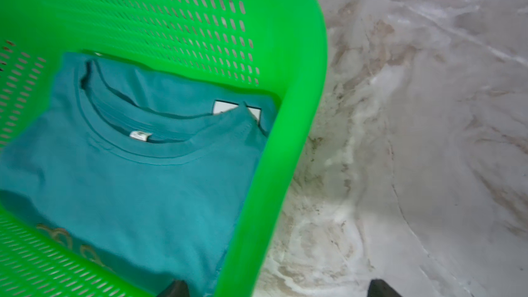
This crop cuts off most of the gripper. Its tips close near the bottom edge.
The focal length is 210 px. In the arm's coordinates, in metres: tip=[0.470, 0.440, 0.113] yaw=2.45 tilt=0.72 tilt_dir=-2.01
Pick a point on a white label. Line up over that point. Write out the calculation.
White label: pixel (221, 107)
Where the gripper would land: (302, 260)
Offset right in the image: about -0.070 m
Offset up in the image: about 0.125 m
Image right, in the arm's axes = (cos(yaw), sin(yaw)) = (cos(2.45), sin(2.45)) = (-0.770, 0.638)
Image up, in the arm's axes = (-sin(yaw), cos(yaw)) = (-0.638, -0.770)
Move = offset right * image right + offset up * image up = -0.070 * (-0.770, 0.638) + 0.125 * (-0.638, -0.770) = (-0.026, -0.141) m
Target = tip + move = (0.470, 0.440) + (-0.026, -0.141) = (0.444, 0.299) m
Length of the move = sqrt((-0.026)^2 + (-0.141)^2) = 0.143 m
Lined up before the move (within 0.02 m)? 0.143 >= 0.02, so no
